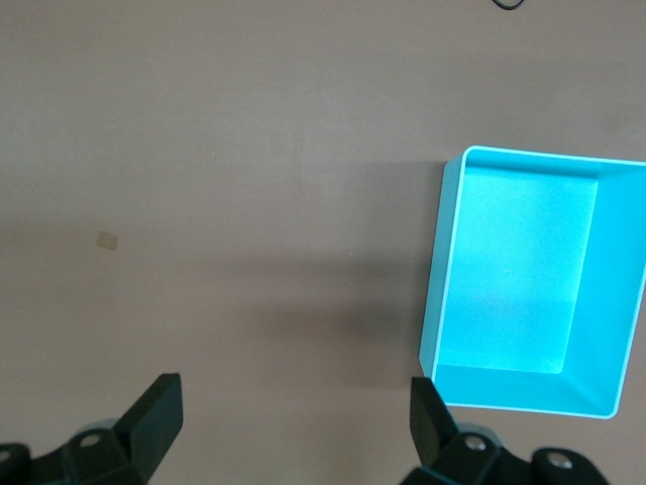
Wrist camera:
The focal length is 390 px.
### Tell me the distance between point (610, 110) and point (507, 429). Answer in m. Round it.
Approx. 0.49 m.

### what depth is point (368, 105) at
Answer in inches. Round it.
Approx. 21 in.

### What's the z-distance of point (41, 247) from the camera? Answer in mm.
Approx. 565 mm.

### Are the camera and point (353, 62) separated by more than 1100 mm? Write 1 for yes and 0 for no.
0

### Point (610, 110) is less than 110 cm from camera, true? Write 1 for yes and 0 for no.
1

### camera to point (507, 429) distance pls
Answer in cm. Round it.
Approx. 60 cm.

